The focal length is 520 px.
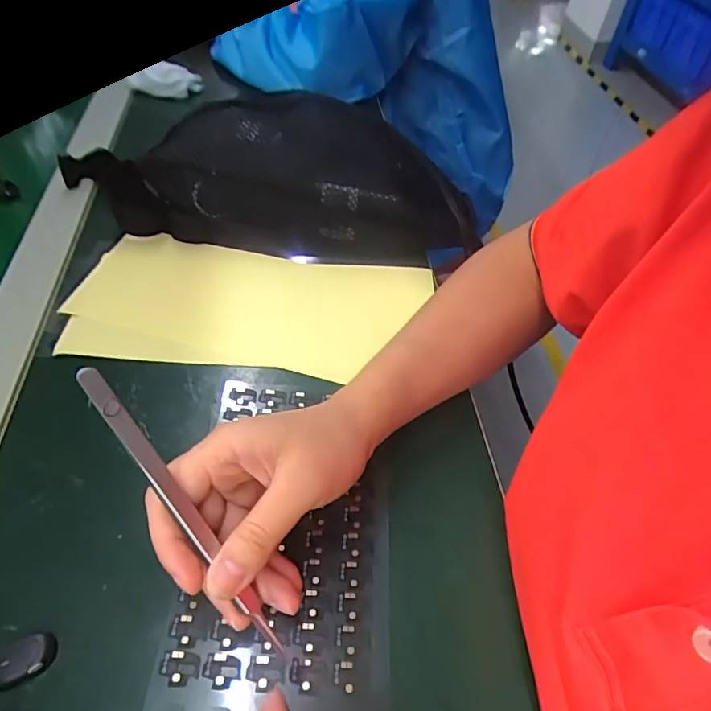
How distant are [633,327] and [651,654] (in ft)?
0.398

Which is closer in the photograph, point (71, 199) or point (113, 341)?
point (113, 341)

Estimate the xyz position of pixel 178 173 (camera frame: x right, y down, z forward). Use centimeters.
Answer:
(-14.6, -15.1, 43.0)

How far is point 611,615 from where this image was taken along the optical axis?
179 millimetres

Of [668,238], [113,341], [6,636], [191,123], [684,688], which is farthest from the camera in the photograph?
[191,123]

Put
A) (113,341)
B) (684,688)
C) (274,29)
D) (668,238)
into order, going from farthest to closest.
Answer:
(274,29)
(113,341)
(668,238)
(684,688)

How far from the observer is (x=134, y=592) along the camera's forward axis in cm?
26.5

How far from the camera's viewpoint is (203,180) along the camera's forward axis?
42.8cm

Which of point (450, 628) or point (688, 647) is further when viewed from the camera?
point (450, 628)

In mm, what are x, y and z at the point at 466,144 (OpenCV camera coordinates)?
(174, -333, 818)

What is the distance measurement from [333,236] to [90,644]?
32.8cm

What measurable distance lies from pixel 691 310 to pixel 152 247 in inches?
15.74

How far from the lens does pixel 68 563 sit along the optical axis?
0.898ft

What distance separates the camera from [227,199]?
0.438 meters

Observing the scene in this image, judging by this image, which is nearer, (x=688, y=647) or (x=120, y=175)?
(x=688, y=647)

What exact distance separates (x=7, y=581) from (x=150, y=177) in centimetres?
31.8

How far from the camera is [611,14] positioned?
7.425ft

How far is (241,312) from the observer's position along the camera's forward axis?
0.425m

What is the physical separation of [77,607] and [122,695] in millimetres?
50

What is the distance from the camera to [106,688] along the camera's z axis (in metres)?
0.238

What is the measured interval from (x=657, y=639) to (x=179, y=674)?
204 millimetres

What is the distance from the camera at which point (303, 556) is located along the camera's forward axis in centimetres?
28.3

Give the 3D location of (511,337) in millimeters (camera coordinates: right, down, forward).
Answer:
(106, -12, 352)
